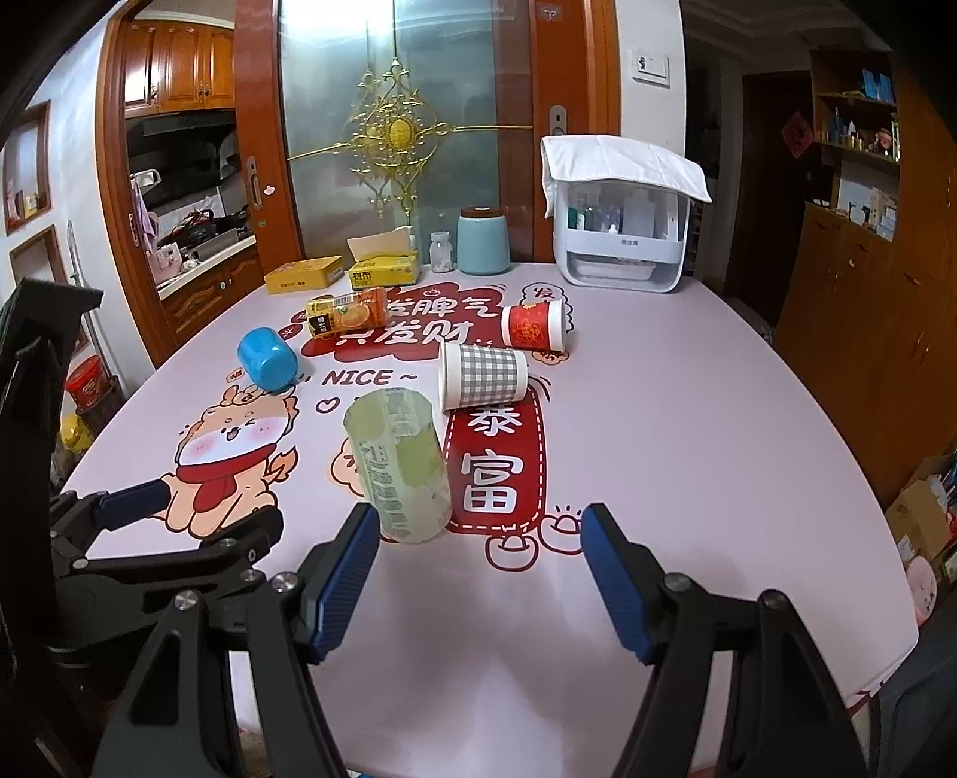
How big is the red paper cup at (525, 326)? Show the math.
Real size ≈ 8.0 cm
Opposite edges: (502, 326), (565, 326)
Apparent size = 565 - 502 = 63 px
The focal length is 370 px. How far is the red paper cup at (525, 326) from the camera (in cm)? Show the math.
Depth = focal length · real size / apparent size = 370 · 8.0 / 63 = 47.0 cm
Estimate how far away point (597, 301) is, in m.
0.602
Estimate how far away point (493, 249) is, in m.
0.681
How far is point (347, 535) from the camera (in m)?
0.097
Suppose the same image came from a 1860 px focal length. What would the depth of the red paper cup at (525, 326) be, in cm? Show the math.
Depth = focal length · real size / apparent size = 1860 · 8.0 / 63 = 236.2 cm
